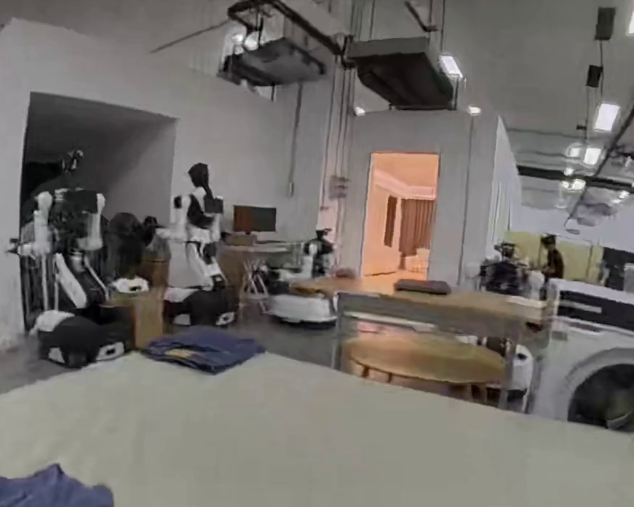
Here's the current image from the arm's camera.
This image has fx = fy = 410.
Prompt: How far does the camera sit from the point at (x=289, y=395)? Use centimeters. Return JSON.
Response: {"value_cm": 78.2}

Prompt: How distant is the point at (x=289, y=395) from the point at (x=250, y=453)? Use centimeters. Return JSON.
Response: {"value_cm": 24.1}

Prompt: Camera-to-point at (x=621, y=497) range? Use centimeters. Return JSON.
Response: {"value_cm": 41.4}

Prompt: I'm trying to figure out if the point at (x=426, y=411) or the point at (x=490, y=501) is closer to the camera. Which? Return JSON.
Response: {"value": "point at (x=490, y=501)"}

Prompt: Camera distance of the point at (x=140, y=409)? Use centimeters. Return JSON.
Response: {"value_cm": 66.3}

Prompt: The point at (x=298, y=464) and the point at (x=426, y=411): distance? Use centimeters. Return JSON.
Response: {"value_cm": 32.3}

Prompt: Straight-line distance, the point at (x=140, y=409) to the point at (x=621, y=497)? Use centimeters. Return JSON.
Response: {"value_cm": 81.3}

Prompt: Estimate the camera's range to the point at (x=250, y=453). Use centimeters. Return JSON.
Response: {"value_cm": 54.5}

